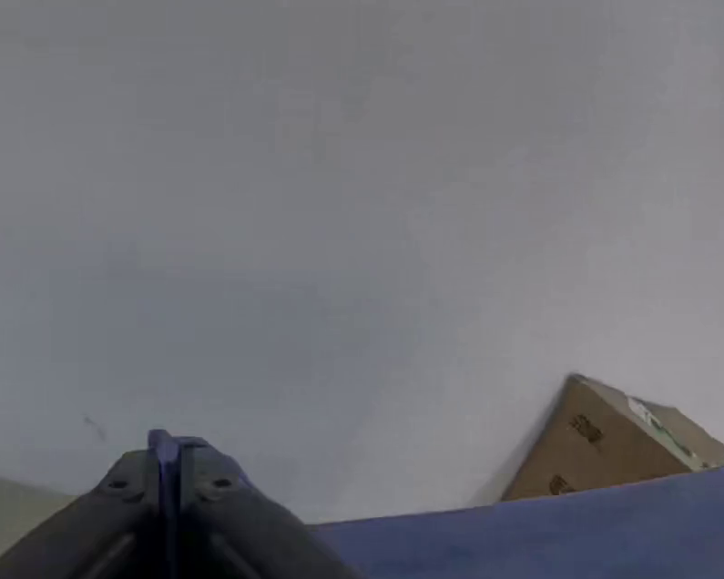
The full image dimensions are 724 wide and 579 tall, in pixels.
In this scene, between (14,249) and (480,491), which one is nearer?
(14,249)

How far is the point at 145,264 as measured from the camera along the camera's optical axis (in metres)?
0.713

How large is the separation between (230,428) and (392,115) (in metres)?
0.580

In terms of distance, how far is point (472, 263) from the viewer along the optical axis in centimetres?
93.3

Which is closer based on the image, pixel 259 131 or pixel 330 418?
pixel 259 131

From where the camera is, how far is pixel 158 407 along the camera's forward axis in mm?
797

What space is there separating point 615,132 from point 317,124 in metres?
0.640

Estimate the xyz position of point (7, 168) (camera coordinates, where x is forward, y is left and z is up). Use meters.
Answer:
(0.589, 0.487, 0.170)

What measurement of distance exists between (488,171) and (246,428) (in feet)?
1.978

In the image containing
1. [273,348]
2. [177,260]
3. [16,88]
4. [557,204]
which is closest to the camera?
[16,88]

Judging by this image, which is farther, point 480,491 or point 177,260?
point 480,491

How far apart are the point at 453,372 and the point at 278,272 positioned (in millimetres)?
413

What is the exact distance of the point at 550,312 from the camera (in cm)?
105.2

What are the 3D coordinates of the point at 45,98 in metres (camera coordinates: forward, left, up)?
(0.581, 0.419, 0.266)

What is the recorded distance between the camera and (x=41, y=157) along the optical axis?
60.4cm

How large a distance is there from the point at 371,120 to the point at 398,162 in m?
0.081

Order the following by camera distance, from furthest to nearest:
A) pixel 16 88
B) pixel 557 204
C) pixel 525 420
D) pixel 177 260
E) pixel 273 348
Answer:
pixel 525 420 → pixel 557 204 → pixel 273 348 → pixel 177 260 → pixel 16 88

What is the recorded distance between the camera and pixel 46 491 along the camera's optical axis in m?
0.769

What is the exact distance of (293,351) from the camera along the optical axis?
0.854m

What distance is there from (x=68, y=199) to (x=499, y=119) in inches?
28.03

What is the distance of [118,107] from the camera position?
0.627 m

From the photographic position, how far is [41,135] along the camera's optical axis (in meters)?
0.594

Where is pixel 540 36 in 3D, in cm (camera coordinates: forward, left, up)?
(84.9, -35.0, 42.5)
